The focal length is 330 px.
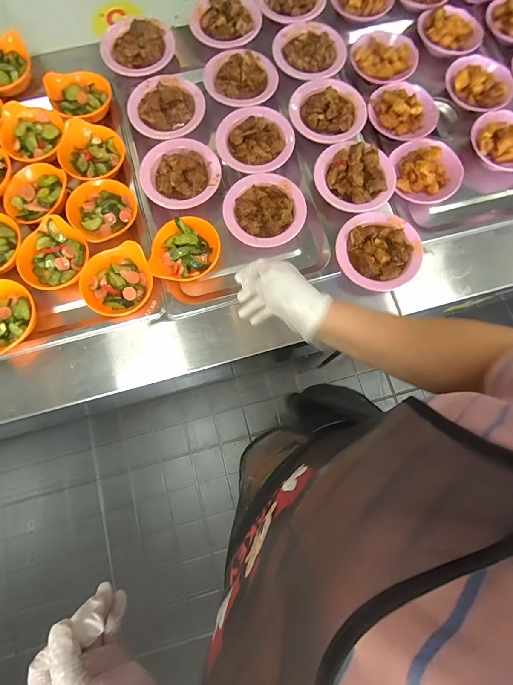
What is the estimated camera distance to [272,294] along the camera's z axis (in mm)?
392

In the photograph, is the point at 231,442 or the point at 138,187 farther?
the point at 231,442

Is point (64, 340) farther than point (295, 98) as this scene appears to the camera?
No

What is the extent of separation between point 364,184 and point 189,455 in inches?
41.35

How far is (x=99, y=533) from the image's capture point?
1.171 metres

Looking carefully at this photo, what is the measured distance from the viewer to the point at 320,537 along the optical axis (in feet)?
0.653

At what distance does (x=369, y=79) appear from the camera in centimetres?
64.2

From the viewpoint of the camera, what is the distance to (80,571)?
111.8cm

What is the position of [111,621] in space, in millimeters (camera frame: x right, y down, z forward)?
(-141, 271, 324)

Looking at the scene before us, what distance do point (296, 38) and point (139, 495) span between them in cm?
137.3

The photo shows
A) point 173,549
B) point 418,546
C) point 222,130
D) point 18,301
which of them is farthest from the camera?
point 173,549

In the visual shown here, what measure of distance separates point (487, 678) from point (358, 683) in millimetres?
55

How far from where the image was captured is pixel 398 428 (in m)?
0.232

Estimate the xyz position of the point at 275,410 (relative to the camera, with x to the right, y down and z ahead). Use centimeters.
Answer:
(7.2, 26.6, 129.4)

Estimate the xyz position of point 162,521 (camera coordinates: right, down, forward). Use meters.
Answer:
(-0.336, 0.637, 1.185)

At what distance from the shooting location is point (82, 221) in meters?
0.587

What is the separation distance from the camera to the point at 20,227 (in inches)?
23.18

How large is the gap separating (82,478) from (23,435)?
0.281 metres

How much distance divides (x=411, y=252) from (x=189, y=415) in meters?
0.990

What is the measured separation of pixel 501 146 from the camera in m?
0.604

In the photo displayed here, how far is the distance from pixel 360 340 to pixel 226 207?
1.191ft

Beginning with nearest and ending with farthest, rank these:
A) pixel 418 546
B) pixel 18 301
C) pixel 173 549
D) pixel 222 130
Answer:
pixel 418 546, pixel 18 301, pixel 222 130, pixel 173 549

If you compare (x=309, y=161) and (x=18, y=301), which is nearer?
(x=18, y=301)
